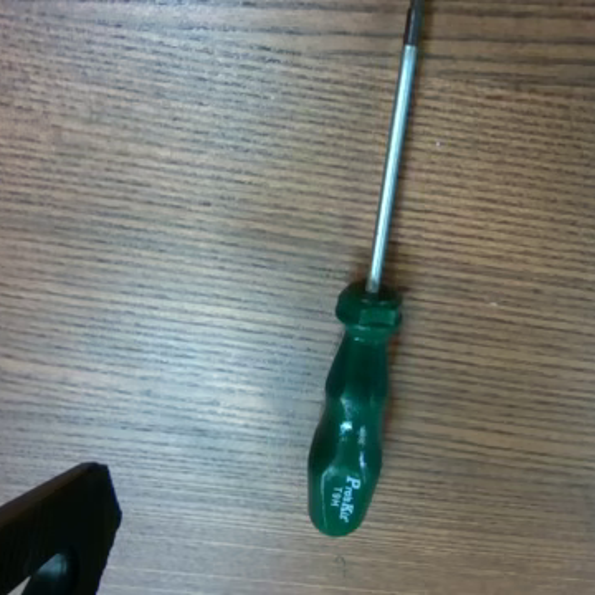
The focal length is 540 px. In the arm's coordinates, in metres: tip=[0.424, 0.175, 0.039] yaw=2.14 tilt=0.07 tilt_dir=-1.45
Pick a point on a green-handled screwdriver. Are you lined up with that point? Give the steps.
Green-handled screwdriver: at (347, 438)
Where the gripper would land: (380, 374)
Gap right in the picture ≈ -0.007 m
Gap up in the picture ≈ -0.017 m
Picture right, in the arm's axes = (cos(yaw), sin(yaw)) = (cos(2.14), sin(2.14)) = (-0.539, 0.842)
Picture up, in the arm's axes = (-sin(yaw), cos(yaw)) = (-0.842, -0.539)
Move = gap right × picture right + gap up × picture up = -0.007 × (-0.539, 0.842) + (-0.017) × (-0.842, -0.539) = (0.018, 0.003) m
Goal = tip + move = (0.424, 0.175) + (0.018, 0.003) = (0.442, 0.178) m
Length of the move = √(0.018² + 0.003²) = 0.018 m
Lined up (within 0.02 m)? 0.018 < 0.02, so yes
